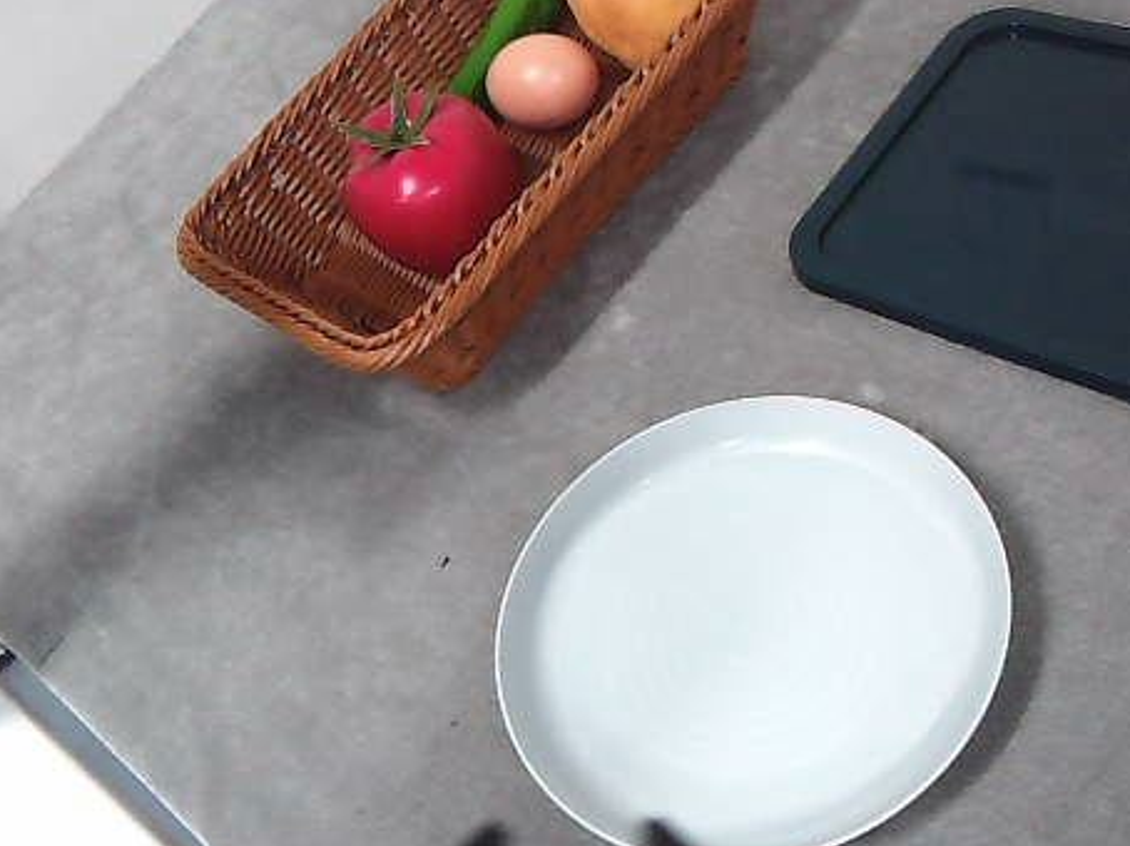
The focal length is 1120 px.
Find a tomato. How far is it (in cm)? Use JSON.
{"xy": [431, 177], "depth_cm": 49.1}
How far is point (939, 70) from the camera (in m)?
0.501
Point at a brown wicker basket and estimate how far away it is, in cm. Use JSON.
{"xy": [289, 245], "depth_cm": 59.7}
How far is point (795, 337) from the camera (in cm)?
47.1
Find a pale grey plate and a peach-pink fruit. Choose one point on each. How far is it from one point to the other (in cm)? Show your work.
Pale grey plate: pixel (750, 620), depth: about 41.3 cm
Peach-pink fruit: pixel (543, 78), depth: about 54.0 cm
Difference in the image plane: about 26.9 cm
Depth difference = 54.0 - 41.3 = 12.7 cm
Distance = sqrt(difference in the image plane^2 + depth difference^2) = sqrt(26.9^2 + 12.7^2) = 29.7 cm
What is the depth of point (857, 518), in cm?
41.6
